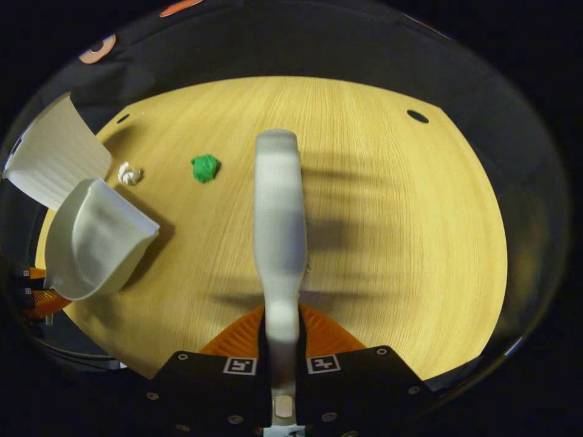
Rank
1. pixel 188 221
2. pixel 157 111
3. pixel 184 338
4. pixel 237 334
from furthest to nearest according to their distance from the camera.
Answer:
1. pixel 157 111
2. pixel 188 221
3. pixel 184 338
4. pixel 237 334

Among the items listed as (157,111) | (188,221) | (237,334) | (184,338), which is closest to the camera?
(237,334)

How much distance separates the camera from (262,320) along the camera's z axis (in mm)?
114

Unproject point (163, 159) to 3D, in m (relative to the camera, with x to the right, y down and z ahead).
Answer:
(-0.201, -0.109, 0.248)

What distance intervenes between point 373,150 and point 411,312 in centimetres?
24.3

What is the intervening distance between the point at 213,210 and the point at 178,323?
15.3cm

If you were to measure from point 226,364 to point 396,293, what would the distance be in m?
0.178

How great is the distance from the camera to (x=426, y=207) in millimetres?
211

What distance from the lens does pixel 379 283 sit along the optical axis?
0.175 meters

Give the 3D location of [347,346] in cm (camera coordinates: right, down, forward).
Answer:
(3.2, 7.8, 8.1)

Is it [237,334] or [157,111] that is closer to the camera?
[237,334]

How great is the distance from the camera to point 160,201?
216 millimetres

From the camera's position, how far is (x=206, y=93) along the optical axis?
337mm

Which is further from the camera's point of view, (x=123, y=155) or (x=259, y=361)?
(x=123, y=155)

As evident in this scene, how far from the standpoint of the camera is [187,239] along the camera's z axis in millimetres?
194

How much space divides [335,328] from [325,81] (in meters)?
0.509

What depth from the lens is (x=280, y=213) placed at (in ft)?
0.409

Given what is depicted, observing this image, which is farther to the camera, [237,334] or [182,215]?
[182,215]

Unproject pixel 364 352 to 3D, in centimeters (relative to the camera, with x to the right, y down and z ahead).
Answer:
(3.7, 7.2, 6.7)

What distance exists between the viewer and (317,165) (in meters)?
0.235

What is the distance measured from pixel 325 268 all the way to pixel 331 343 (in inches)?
3.93

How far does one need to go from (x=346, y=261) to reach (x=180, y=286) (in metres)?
0.176

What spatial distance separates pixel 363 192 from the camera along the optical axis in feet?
0.719
